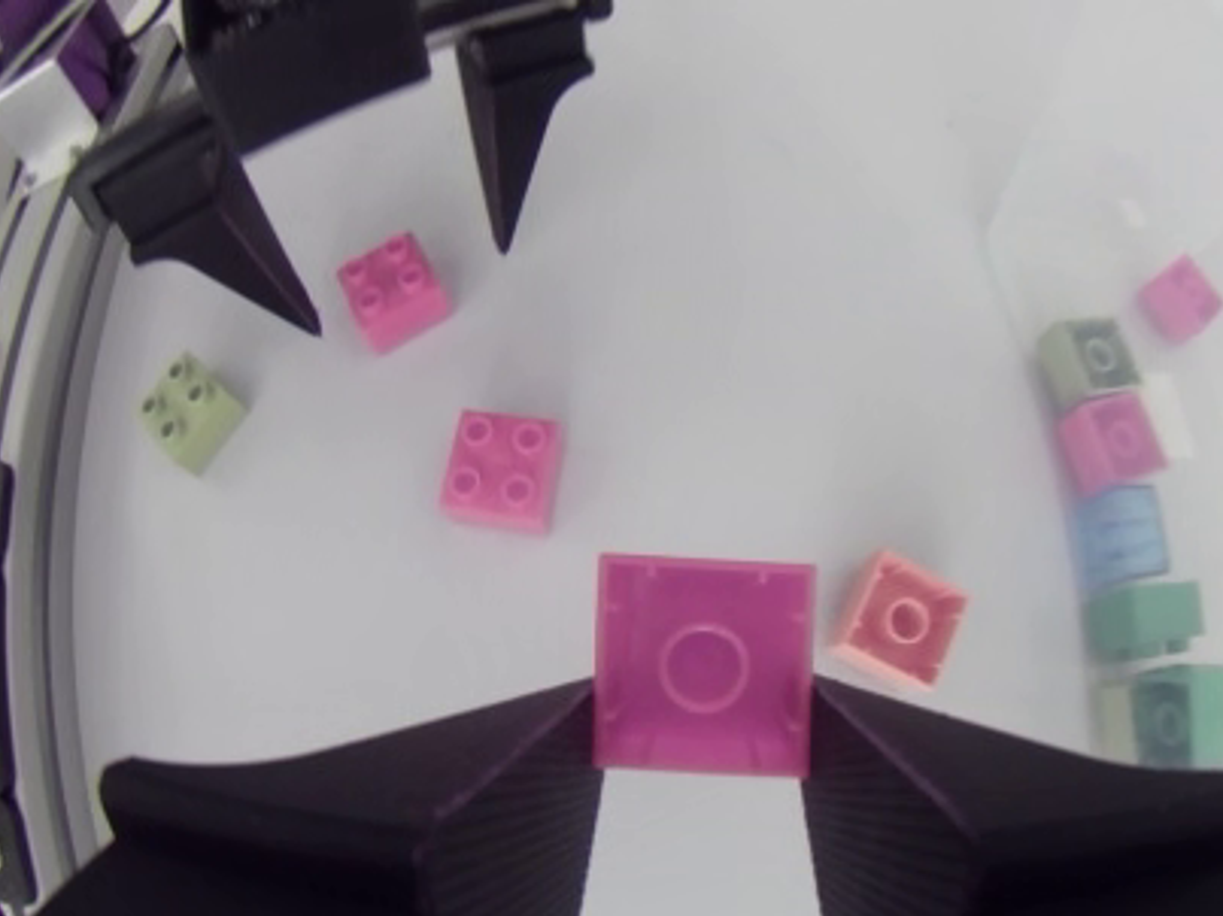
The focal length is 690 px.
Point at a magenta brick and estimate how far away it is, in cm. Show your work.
Pixel: (702, 650)
Opposite edges: (597, 661), (809, 669)
Size in the image = √((809 − 597)² + (669 − 661)²) = 212 px
Real size ≈ 3.1 cm
Depth = focal length × real size / size in the image = 690 × 3.1 / 212 = 10.1 cm
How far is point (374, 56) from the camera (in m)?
0.093
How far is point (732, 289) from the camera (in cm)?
24.2
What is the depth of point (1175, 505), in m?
0.236
